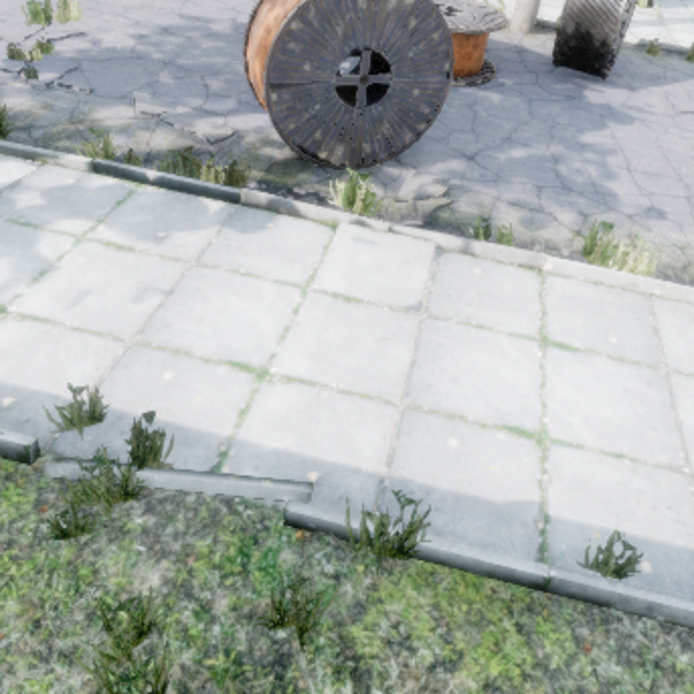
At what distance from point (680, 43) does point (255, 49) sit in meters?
10.9

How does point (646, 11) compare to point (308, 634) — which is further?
point (646, 11)

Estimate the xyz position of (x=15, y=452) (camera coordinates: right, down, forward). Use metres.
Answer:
(-1.88, 0.55, 4.09)

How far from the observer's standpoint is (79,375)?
4.65m

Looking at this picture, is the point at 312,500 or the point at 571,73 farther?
the point at 571,73

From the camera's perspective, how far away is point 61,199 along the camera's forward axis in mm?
6122

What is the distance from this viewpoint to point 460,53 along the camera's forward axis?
907cm

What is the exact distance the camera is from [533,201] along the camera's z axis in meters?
6.91

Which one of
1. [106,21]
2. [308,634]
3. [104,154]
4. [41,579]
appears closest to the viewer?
[308,634]

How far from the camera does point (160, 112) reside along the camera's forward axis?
756 centimetres

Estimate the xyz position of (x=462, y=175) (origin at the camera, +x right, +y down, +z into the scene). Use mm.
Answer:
(1348, -2007, 7201)

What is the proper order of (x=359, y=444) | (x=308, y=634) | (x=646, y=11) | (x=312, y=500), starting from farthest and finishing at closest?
(x=646, y=11) > (x=359, y=444) > (x=312, y=500) > (x=308, y=634)

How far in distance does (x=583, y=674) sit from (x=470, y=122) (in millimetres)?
6726

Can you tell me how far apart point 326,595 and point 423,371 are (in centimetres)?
177

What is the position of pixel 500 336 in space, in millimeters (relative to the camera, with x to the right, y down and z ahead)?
(1268, -105, 5252)

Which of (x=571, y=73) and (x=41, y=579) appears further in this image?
(x=571, y=73)

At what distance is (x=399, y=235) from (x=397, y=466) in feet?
8.19

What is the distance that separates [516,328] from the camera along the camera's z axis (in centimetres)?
534

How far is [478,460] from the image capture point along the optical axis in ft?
14.4

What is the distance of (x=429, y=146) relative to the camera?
7.66 m

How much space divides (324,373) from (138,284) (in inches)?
68.6

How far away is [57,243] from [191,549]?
3103mm

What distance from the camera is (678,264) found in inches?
246
